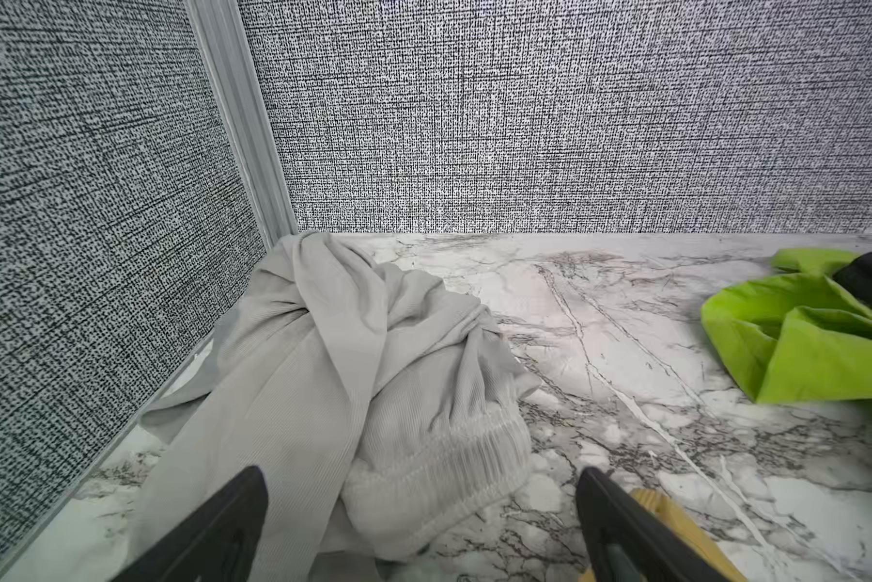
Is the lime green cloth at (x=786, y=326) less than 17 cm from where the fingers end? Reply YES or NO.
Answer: NO
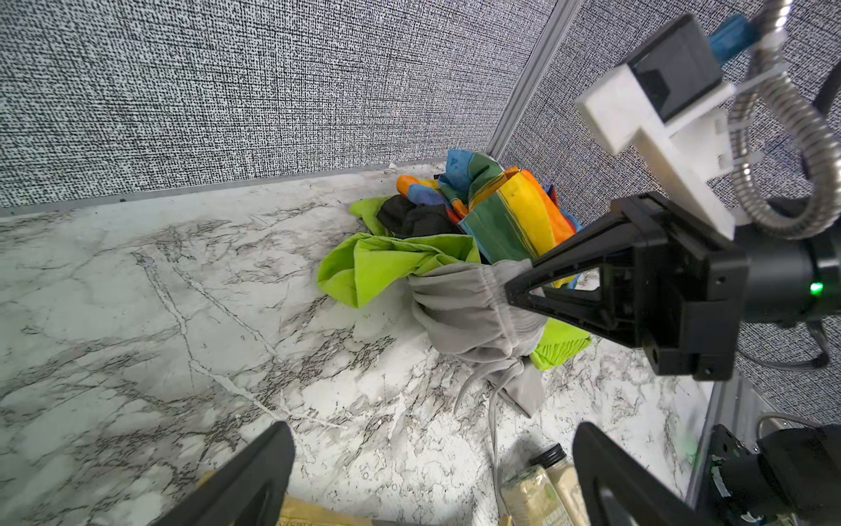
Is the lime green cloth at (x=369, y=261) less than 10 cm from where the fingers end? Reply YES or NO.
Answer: NO
